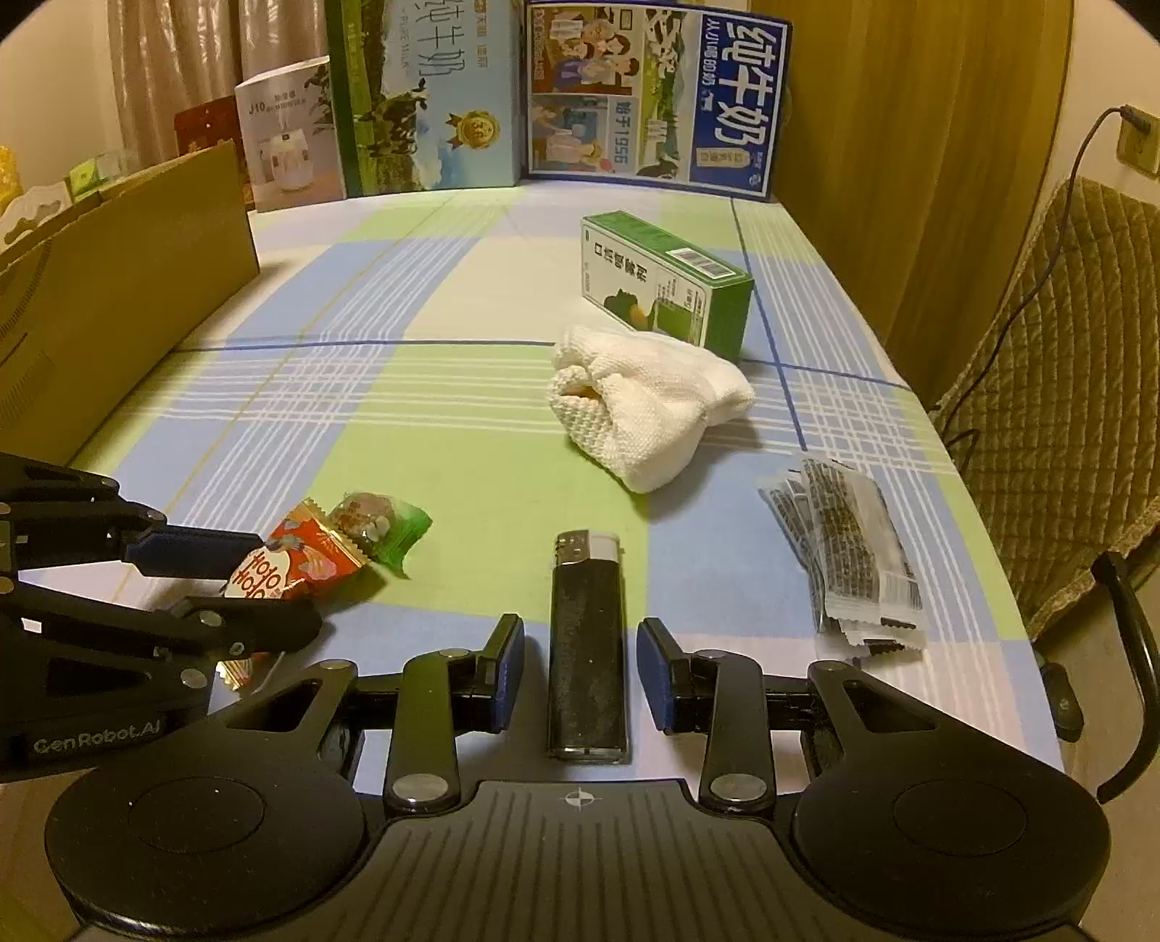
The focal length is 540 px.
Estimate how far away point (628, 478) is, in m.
0.200
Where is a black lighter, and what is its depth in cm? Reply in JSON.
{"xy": [586, 662], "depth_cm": 15.7}
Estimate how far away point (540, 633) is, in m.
0.176
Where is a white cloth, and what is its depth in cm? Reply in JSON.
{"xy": [638, 400], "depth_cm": 19.6}
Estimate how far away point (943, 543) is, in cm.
20.2
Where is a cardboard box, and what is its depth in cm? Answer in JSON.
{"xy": [646, 276], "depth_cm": 27.4}
